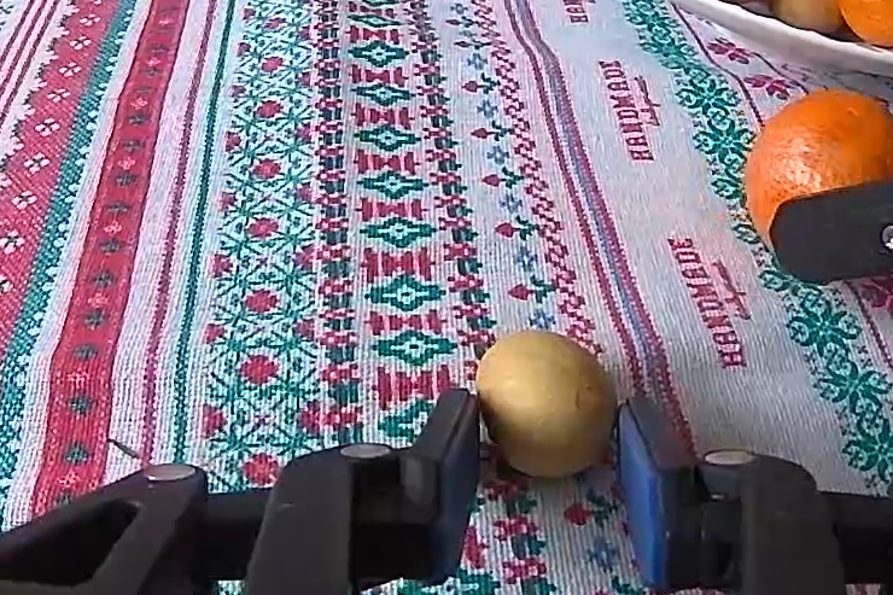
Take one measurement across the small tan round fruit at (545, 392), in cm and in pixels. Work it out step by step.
Actual span ≈ 2.6 cm
Edge pixels: (525, 332), (573, 475)
Span in the image = √((573 - 525)² + (475 - 332)²) = 151 px
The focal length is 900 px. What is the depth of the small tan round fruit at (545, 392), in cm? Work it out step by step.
Depth = focal length × actual span / span in the image = 900 × 2.6 / 151 = 15.5 cm
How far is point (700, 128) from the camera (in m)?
0.247
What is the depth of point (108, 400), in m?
0.157
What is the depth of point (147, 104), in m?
0.227
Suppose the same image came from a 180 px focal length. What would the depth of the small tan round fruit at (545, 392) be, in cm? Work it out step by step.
Depth = focal length × actual span / span in the image = 180 × 2.6 / 151 = 3.1 cm
